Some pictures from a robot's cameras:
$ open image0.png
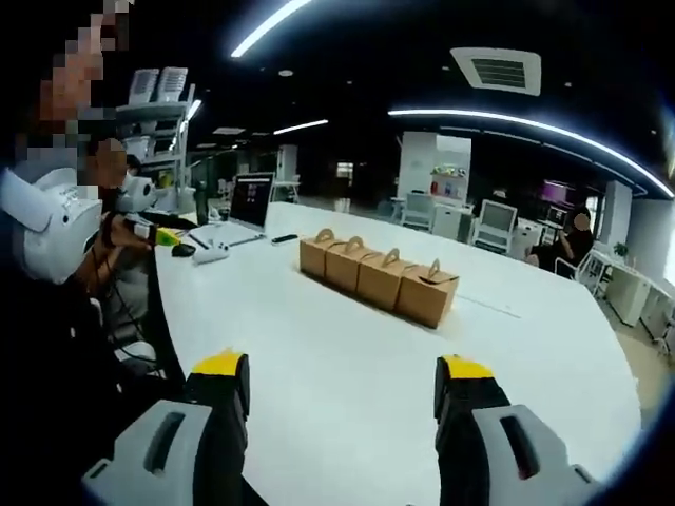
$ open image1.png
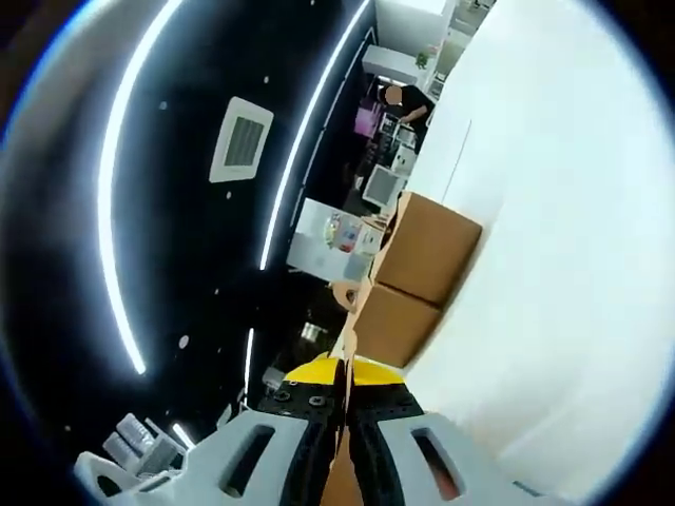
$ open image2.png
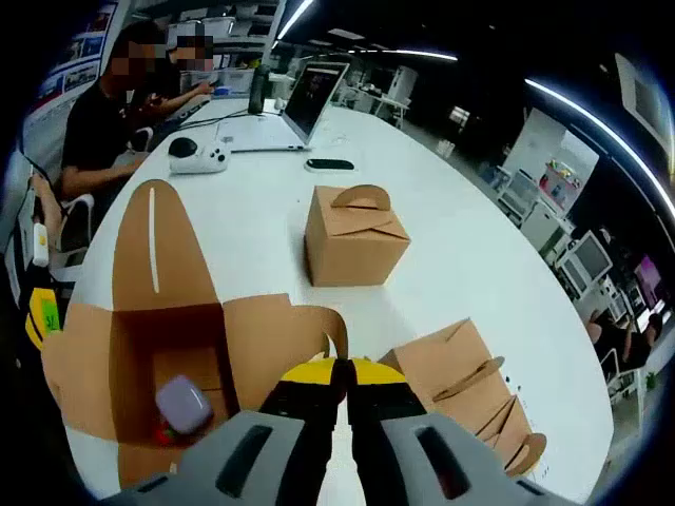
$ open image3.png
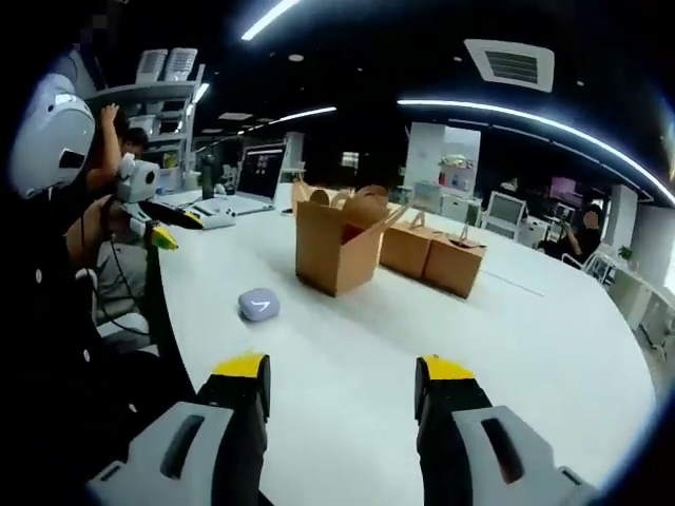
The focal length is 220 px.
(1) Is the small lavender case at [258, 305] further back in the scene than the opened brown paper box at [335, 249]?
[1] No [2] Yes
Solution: 1
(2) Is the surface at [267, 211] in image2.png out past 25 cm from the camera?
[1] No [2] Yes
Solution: 2
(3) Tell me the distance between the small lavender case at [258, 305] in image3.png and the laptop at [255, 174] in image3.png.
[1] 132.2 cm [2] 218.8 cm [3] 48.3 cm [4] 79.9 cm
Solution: 4
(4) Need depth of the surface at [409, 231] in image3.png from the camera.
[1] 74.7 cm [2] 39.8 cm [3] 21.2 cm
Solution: 2
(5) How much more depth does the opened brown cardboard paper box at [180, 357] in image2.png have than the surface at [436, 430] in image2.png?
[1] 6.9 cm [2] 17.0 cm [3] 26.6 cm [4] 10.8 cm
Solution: 4
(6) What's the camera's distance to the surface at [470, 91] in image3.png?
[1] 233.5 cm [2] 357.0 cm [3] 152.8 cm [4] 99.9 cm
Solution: 1
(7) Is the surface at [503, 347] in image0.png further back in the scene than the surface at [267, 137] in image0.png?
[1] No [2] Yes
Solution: 1
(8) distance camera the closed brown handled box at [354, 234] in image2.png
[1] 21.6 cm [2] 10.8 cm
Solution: 1
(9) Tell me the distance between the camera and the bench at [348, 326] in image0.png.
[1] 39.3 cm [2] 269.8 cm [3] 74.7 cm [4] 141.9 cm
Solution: 1
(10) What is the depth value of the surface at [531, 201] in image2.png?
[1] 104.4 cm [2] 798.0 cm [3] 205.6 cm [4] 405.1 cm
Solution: 3
